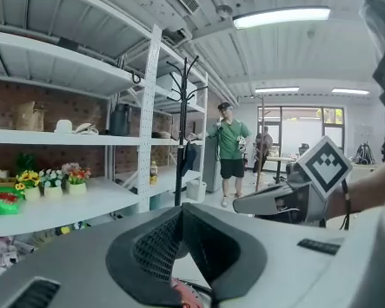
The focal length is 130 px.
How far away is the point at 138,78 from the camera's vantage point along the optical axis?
0.753m

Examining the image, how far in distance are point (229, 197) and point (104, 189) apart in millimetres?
2125

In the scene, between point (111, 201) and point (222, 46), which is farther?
point (222, 46)

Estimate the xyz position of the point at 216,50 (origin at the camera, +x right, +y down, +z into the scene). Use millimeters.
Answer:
(543, -2109, 2232)

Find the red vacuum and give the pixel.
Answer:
(186, 302)

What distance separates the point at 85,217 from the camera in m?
0.575

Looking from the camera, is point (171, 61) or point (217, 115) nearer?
point (171, 61)

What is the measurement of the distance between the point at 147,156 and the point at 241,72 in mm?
3514

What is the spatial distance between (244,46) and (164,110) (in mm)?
2049

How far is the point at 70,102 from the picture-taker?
2.739 feet

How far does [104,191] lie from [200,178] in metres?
1.195

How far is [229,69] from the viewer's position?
3000 mm

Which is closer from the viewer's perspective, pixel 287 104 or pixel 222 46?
pixel 222 46

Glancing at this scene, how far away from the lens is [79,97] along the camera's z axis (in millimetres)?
900

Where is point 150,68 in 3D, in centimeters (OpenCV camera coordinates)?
(-31.3, -64.8, 83.5)

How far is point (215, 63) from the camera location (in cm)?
273.7

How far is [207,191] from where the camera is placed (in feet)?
8.763

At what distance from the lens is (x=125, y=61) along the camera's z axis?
1148 mm
